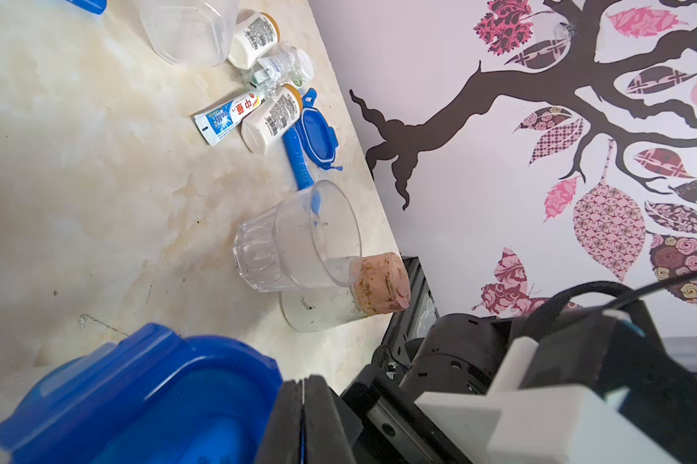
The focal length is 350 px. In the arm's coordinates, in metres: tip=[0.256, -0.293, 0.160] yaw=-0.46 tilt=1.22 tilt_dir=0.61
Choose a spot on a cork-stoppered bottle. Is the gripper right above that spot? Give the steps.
Cork-stoppered bottle: pixel (381, 282)
Where the gripper would land: (57, 402)
Gap right in the image ~ 0.187 m
Gap up in the image ~ 0.086 m
Image right, in the arm's axes = (cos(yaw), sin(yaw)) = (cos(-0.46), sin(-0.46)) = (0.896, -0.444)
Image up, in the arm's axes = (-sin(yaw), cos(yaw)) = (0.444, 0.896)
Move = gap right * image right + gap up * image up = 0.187 * (0.896, -0.444) + 0.086 * (0.444, 0.896) = (0.206, -0.006) m
New position = tip + move = (0.256, -0.293) + (0.206, -0.006) = (0.462, -0.299) m
Distance to move = sqrt(0.206**2 + (-0.006)**2) = 0.206 m
Lined up (within 0.02 m)? 0.206 >= 0.02, so no
